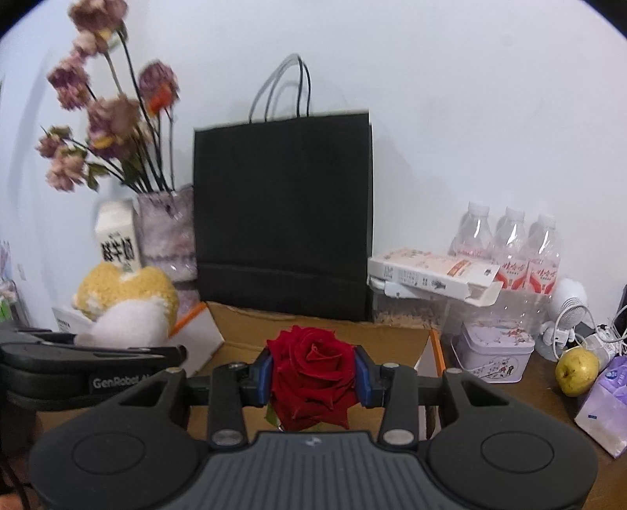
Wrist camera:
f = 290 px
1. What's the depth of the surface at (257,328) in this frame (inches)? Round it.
16 inches.
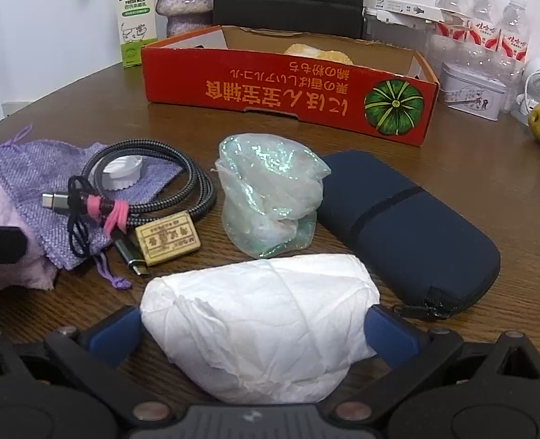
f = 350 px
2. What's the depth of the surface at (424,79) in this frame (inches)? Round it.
14 inches.
